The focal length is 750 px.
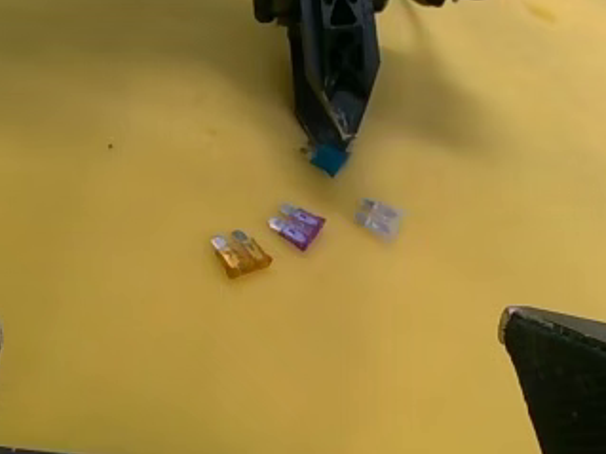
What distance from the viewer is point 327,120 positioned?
31.4 cm

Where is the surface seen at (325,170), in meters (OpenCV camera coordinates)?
(0.009, -0.024, 0.318)

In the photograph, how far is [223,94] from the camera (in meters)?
0.321

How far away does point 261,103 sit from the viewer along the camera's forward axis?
0.327 meters

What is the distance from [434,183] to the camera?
0.344m

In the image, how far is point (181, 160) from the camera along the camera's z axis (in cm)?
28.9

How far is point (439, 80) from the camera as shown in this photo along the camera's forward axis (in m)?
0.399

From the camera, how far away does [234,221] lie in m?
0.280

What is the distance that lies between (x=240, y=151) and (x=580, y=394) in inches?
8.97

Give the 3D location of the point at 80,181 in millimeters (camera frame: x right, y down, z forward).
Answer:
(-81, -17, 262)

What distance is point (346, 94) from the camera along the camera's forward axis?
12.37 inches

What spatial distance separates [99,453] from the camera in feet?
0.670

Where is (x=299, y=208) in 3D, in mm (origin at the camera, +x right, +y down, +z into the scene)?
(-2, -7, 297)
